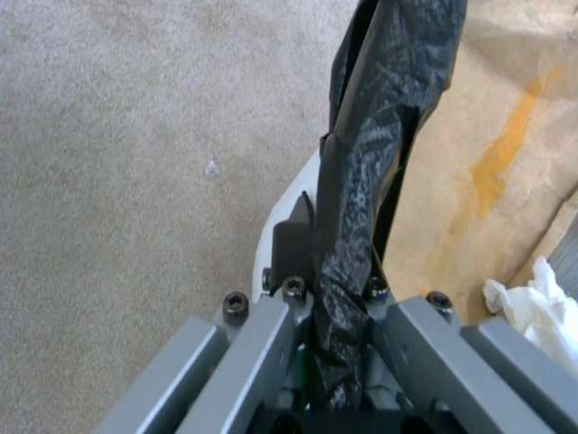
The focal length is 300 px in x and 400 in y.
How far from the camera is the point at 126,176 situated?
1.310 ft

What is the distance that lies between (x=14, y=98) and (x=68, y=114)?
0.058m

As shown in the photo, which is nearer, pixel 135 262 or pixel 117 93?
pixel 135 262

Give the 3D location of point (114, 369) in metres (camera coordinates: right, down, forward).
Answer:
(-0.201, 0.134, 0.337)

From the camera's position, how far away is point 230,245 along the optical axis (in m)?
0.431

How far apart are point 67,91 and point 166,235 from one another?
0.667 ft

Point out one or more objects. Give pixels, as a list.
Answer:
- black bag (372,138)

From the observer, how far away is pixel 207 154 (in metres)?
0.454

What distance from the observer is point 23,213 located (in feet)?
1.130

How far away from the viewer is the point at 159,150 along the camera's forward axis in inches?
16.83

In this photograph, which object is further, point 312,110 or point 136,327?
point 312,110

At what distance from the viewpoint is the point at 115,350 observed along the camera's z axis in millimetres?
342

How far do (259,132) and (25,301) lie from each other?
1.150 feet

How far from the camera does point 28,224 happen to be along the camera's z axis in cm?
34.3

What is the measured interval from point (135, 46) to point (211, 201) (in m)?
0.222

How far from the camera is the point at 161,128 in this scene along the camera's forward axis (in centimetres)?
43.7

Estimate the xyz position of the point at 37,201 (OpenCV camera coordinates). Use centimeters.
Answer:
(-30.4, -1.2, 35.2)

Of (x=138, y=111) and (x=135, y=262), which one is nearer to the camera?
(x=135, y=262)
